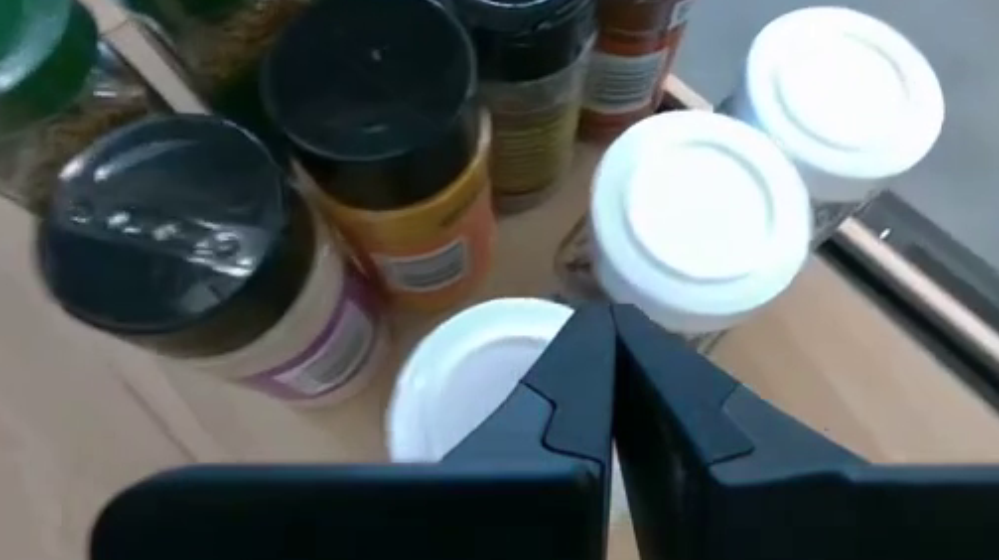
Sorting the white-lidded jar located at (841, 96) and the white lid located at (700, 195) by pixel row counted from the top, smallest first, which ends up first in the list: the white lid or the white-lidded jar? the white-lidded jar
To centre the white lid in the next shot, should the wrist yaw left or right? right
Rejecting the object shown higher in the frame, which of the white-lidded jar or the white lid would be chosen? the white lid
